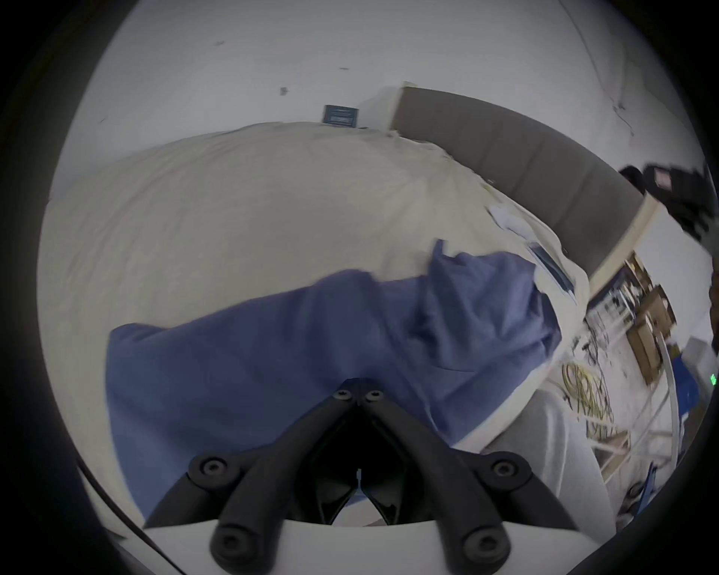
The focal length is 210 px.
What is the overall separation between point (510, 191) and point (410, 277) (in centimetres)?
52.4

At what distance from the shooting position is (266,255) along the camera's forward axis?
19.8 centimetres

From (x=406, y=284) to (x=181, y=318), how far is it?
20.1 cm

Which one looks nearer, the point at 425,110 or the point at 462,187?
the point at 462,187

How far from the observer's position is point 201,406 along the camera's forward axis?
0.317ft

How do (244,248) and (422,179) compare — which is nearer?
(244,248)

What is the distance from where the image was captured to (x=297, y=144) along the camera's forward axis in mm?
463

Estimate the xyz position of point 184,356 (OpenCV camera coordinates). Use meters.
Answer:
(-0.121, 0.047, 0.109)

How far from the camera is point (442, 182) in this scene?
1.434 ft

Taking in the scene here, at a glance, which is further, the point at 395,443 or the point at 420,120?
the point at 420,120

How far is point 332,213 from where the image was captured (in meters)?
0.268

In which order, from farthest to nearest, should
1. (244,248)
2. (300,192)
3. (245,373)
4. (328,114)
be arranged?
1. (328,114)
2. (300,192)
3. (244,248)
4. (245,373)

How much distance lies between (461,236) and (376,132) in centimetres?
78.1

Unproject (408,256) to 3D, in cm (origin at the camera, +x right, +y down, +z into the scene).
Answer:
(5.6, -3.7, 24.3)

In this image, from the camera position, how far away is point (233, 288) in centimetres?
16.6

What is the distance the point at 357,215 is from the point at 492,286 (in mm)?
189

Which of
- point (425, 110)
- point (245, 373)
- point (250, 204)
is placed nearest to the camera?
point (245, 373)

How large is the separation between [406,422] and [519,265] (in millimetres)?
243

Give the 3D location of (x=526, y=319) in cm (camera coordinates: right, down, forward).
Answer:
(17.7, 3.3, 18.0)

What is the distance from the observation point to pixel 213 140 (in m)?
0.471

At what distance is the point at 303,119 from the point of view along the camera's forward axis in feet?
2.616

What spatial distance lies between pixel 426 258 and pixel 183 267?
271 millimetres

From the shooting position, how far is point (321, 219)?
254 mm
